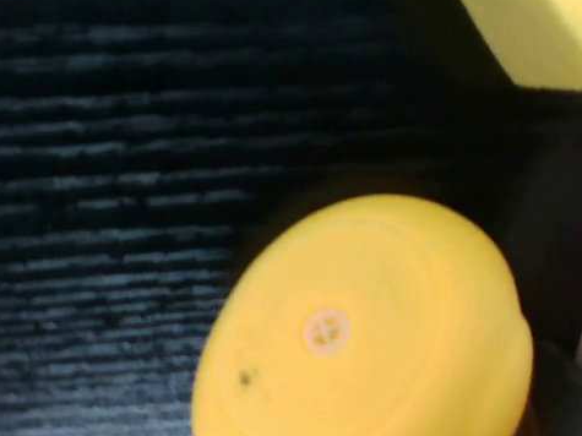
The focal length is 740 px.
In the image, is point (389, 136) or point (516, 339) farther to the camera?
point (389, 136)

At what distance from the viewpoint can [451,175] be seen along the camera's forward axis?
0.122 meters

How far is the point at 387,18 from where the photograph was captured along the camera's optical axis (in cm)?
11.7

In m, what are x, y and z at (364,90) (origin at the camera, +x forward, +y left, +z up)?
(0.119, -0.012, 0.021)

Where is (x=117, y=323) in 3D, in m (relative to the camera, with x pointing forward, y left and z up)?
(0.126, 0.030, -0.018)

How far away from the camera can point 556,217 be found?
4.91 inches

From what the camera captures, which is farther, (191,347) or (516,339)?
(191,347)

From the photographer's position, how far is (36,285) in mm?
125

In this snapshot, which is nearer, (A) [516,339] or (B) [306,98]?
(A) [516,339]

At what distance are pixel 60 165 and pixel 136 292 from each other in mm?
24

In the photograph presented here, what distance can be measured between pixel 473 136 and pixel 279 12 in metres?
0.037

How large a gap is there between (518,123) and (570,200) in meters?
0.016

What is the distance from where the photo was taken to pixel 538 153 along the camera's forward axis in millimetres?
122

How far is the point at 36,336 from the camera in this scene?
12.7cm

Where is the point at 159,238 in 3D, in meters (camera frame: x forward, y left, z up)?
(0.123, 0.022, -0.003)

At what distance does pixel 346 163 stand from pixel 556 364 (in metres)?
0.044

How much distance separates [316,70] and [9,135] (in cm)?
5.1

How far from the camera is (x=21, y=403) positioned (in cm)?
12.9

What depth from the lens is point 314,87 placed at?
4.67 inches

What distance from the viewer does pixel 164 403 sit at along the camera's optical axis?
13.0 centimetres
